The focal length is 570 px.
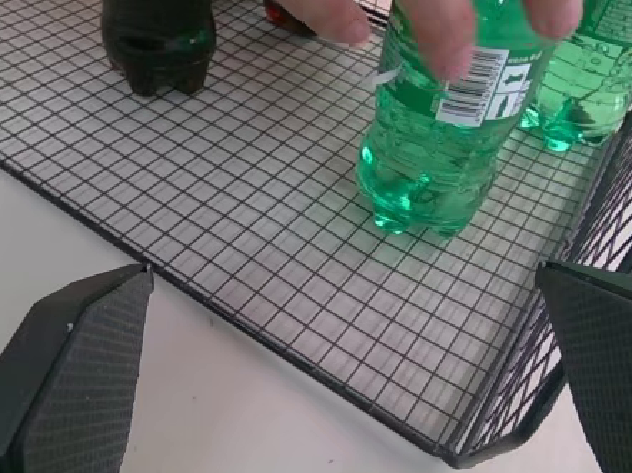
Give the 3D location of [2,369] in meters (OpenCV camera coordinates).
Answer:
(-0.036, 0.015, 0.062)

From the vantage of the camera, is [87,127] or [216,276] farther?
[87,127]

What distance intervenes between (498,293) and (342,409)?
0.097 meters

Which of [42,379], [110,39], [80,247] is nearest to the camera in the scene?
[42,379]

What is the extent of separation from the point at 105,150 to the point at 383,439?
0.192m

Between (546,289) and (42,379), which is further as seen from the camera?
(546,289)

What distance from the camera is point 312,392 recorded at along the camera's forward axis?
211mm

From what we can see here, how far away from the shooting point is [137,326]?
9.2cm

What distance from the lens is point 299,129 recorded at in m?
0.318

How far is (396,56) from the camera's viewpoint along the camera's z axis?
0.213 metres

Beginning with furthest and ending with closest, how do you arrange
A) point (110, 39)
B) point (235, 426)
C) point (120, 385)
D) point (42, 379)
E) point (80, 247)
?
1. point (110, 39)
2. point (80, 247)
3. point (235, 426)
4. point (120, 385)
5. point (42, 379)

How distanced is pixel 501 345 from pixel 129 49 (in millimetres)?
230

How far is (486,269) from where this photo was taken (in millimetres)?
268

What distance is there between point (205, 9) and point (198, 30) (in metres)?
0.011

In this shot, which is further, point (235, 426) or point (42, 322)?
point (235, 426)

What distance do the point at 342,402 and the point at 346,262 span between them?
7.0cm

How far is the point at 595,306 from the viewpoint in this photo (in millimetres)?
84

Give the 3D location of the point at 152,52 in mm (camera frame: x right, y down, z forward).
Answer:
(-84, -95, 289)

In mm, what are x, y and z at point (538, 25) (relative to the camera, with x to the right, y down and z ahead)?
(61, -58, 157)

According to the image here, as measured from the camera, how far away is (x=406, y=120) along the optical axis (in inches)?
8.78

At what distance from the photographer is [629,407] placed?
76 mm

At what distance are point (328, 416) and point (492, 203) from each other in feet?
0.509

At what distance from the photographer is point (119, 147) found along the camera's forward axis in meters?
0.285
